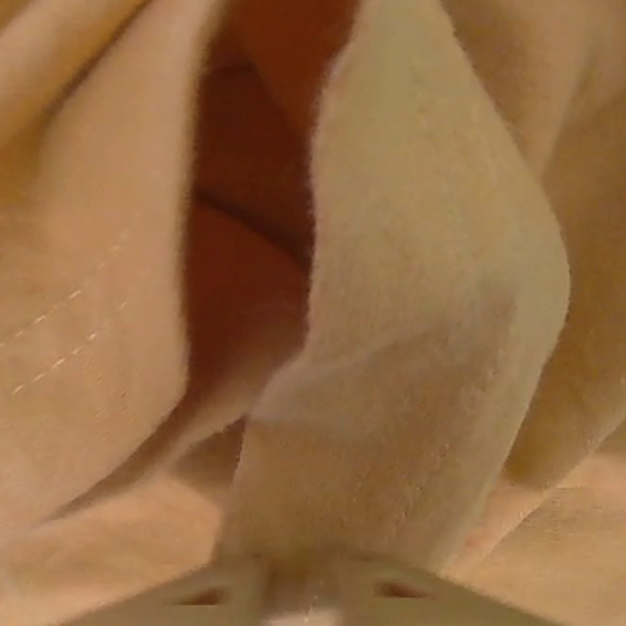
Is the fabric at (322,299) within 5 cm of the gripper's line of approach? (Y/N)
Y
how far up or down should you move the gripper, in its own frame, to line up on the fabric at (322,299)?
3.7 cm up
